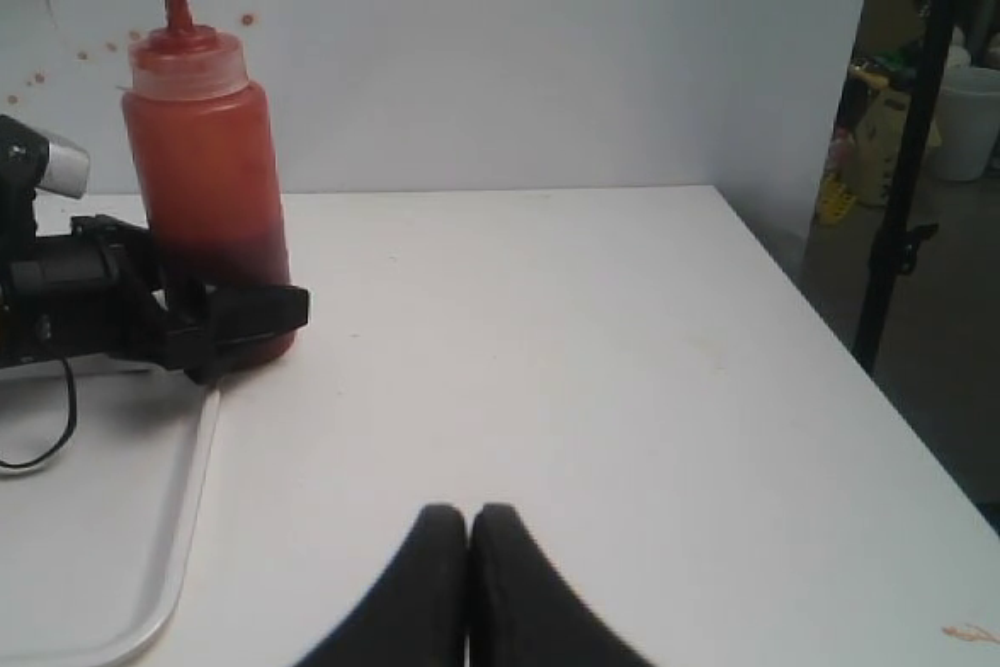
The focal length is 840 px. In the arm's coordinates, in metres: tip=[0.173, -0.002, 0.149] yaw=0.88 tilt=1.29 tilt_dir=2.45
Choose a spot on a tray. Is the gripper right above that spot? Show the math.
Tray: pixel (48, 562)
Where the gripper would land: below the image
Gap right in the image ≈ -0.167 m
Gap up in the image ≈ 0.161 m
Image right, in the arm's axes = (cos(yaw), sin(yaw)) = (cos(0.88), sin(0.88)) = (0.637, 0.771)
Image up, in the arm's axes = (-sin(yaw), cos(yaw)) = (-0.771, 0.637)
Move = gap right × image right + gap up × image up = -0.167 × (0.637, 0.771) + 0.161 × (-0.771, 0.637) = (-0.231, -0.026) m
New position = tip + move = (0.173, -0.002) + (-0.231, -0.026) = (-0.058, -0.028) m
Length of the move = √((-0.231)² + (-0.026)²) = 0.232 m
Lined up (within 0.02 m)? 0.232 ≥ 0.02, so no
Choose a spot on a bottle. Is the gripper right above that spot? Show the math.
Bottle: pixel (211, 153)
Where the gripper would land: below the image
Gap right in the image ≈ -0.121 m
Gap up in the image ≈ 0.333 m
Image right, in the arm's axes = (cos(yaw), sin(yaw)) = (cos(0.88), sin(0.88)) = (0.637, 0.771)
Image up, in the arm's axes = (-sin(yaw), cos(yaw)) = (-0.771, 0.637)
Move = gap right × image right + gap up × image up = -0.121 × (0.637, 0.771) + 0.333 × (-0.771, 0.637) = (-0.334, 0.119) m
New position = tip + move = (0.173, -0.002) + (-0.334, 0.119) = (-0.161, 0.117) m
Length of the move = √((-0.334)² + 0.119²) = 0.355 m
Lined up (within 0.02 m)? 0.355 ≥ 0.02, so no
